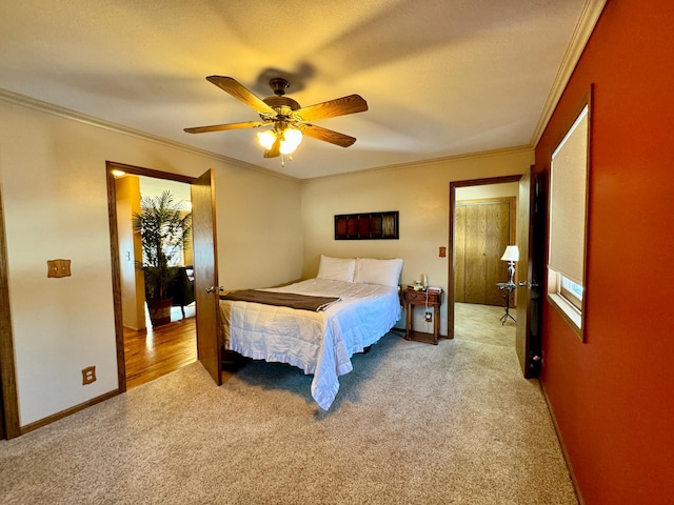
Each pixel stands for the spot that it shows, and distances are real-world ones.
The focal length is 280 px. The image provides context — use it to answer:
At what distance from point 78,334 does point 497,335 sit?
15.0 ft

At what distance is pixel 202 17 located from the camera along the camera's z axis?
4.35 feet

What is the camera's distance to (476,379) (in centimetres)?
265

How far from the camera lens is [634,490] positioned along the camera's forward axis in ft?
2.99

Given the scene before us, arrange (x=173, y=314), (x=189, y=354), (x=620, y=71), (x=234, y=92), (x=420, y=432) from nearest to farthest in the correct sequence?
(x=620, y=71), (x=234, y=92), (x=420, y=432), (x=189, y=354), (x=173, y=314)

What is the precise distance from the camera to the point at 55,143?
2172 mm

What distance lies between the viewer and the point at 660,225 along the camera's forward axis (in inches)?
31.8

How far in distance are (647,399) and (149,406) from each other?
2990mm

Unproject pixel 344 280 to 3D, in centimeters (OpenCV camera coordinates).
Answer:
(11, 40, 406)

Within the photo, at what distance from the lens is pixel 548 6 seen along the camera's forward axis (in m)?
1.28

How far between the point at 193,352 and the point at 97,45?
3.06 metres

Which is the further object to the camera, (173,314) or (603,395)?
(173,314)

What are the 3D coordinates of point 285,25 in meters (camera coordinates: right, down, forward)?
(-0.25, -1.11, 1.38)

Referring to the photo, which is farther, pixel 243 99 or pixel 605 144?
pixel 243 99

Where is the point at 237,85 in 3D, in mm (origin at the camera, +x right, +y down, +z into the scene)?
(-499, -837, 1411)

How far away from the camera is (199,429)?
2.00m

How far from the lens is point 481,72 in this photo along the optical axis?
178cm

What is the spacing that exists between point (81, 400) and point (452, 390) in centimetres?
309

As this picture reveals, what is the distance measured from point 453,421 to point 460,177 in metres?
2.80

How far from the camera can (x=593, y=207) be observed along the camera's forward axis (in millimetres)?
1313

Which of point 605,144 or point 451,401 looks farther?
point 451,401

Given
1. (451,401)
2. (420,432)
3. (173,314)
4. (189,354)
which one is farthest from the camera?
(173,314)

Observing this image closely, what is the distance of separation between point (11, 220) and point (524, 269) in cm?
418
